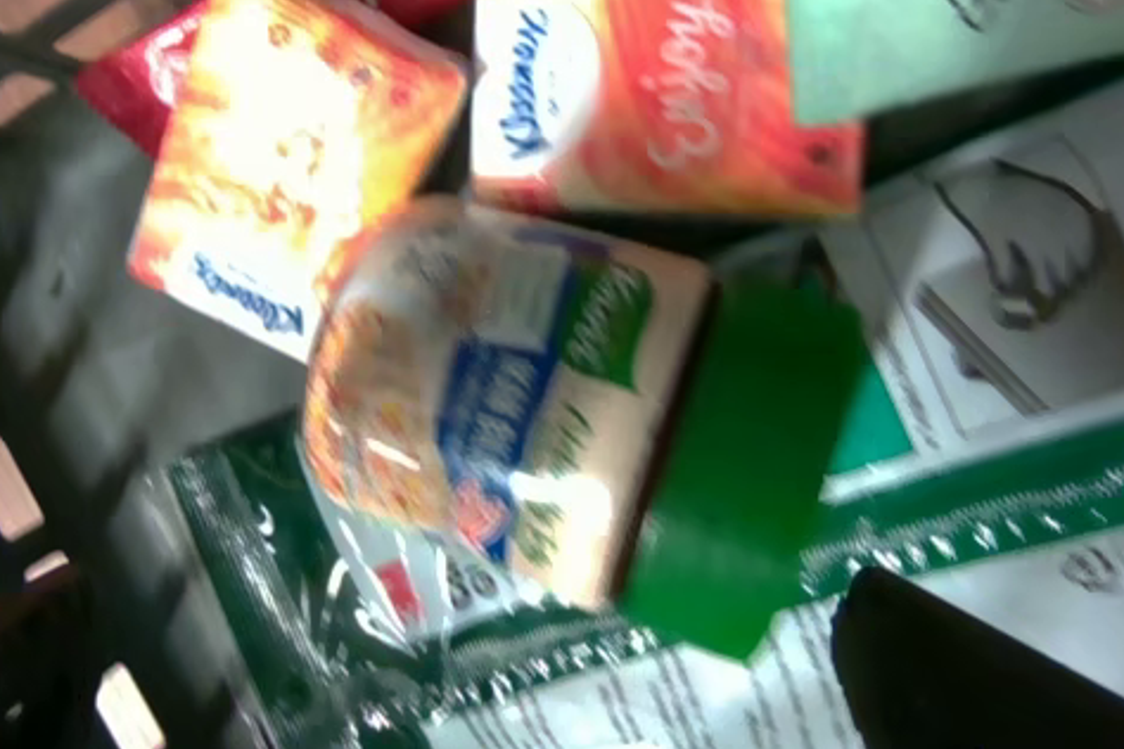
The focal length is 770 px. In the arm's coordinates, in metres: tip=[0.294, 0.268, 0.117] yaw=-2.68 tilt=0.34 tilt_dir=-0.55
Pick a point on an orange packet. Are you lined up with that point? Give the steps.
Orange packet: at (323, 95)
Going straight down, the gripper lands at: (492, 517)
Offset right in the image ~ -0.040 m
Offset up in the image ~ 0.070 m
Image right, in the arm's axes = (cos(yaw), sin(yaw)) = (cos(-2.68), sin(-2.68)) = (-0.895, -0.445)
Image up, in the arm's axes = (-sin(yaw), cos(yaw)) = (0.445, -0.895)
Move = offset right * image right + offset up * image up = -0.040 * (-0.895, -0.445) + 0.070 * (0.445, -0.895) = (0.067, -0.045) m
New position = tip + move = (0.294, 0.268) + (0.067, -0.045) = (0.361, 0.223) m
Length of the move = sqrt(0.067**2 + (-0.045)**2) = 0.081 m
Lined up (within 0.02 m)? 0.081 >= 0.02, so no
